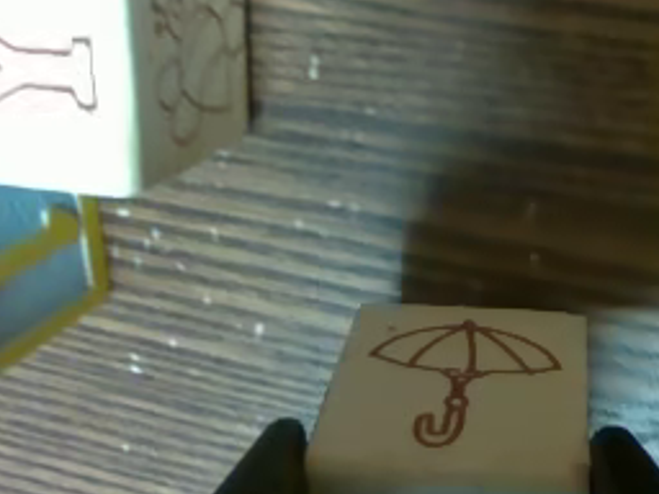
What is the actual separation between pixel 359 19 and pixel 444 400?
0.170 feet

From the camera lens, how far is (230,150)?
0.414 feet

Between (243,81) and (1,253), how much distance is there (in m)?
0.04

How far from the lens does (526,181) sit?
0.11 metres

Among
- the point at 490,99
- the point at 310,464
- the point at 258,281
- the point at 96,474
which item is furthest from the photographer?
the point at 96,474

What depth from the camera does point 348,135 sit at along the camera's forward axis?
0.12m

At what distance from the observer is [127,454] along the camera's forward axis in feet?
0.51

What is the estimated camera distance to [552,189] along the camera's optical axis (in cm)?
11.0

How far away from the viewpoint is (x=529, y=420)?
3.46 inches

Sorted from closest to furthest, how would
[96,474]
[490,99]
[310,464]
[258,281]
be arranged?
[310,464], [490,99], [258,281], [96,474]

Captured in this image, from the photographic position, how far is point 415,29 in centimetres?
10.9

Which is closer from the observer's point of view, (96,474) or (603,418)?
(603,418)

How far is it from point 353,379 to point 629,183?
4.4 cm

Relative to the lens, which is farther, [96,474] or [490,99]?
[96,474]

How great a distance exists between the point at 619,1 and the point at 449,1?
2.2 cm

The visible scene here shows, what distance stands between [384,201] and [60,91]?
45mm

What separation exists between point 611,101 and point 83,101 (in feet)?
0.21

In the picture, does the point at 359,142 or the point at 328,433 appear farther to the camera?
the point at 359,142

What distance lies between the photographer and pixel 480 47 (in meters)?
0.11

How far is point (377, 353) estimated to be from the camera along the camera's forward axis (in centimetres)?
10.0

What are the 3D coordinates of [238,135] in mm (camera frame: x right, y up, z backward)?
(-12, 16, -119)

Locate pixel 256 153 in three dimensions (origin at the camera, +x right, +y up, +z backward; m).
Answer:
(-0.010, 0.014, -0.125)

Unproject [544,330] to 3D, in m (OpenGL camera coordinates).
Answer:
(0.027, -0.010, -0.102)
